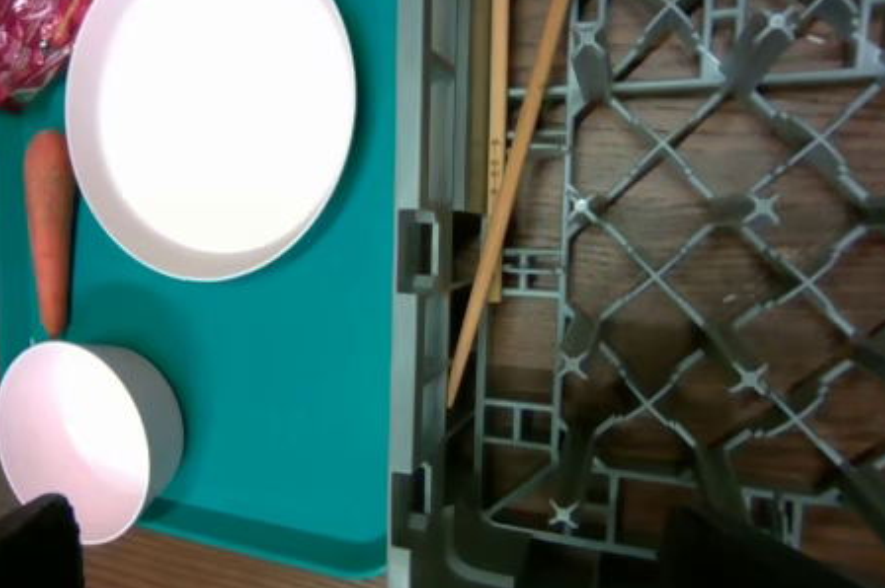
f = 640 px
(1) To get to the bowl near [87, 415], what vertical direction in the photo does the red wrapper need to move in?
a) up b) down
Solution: b)
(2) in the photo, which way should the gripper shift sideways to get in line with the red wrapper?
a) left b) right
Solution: a)
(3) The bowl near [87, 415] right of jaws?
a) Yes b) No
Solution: b)
